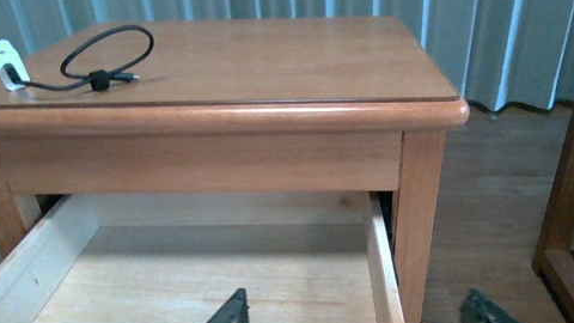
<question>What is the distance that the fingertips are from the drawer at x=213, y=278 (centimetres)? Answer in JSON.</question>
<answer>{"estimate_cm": 42.1}</answer>
